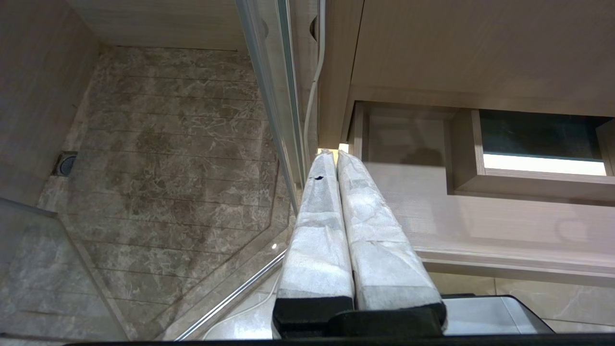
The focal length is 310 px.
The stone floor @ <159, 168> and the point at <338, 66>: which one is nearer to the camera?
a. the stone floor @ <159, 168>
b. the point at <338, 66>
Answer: b. the point at <338, 66>
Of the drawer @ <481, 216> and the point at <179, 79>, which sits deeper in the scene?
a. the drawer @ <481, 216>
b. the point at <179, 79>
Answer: b. the point at <179, 79>
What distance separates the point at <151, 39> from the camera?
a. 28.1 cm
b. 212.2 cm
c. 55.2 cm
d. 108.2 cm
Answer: d. 108.2 cm
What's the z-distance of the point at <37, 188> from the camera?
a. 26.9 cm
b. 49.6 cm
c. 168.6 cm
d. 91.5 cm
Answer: d. 91.5 cm
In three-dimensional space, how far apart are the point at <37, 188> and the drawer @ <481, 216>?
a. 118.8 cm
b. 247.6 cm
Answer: a. 118.8 cm
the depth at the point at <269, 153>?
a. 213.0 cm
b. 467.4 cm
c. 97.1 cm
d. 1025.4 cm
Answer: c. 97.1 cm
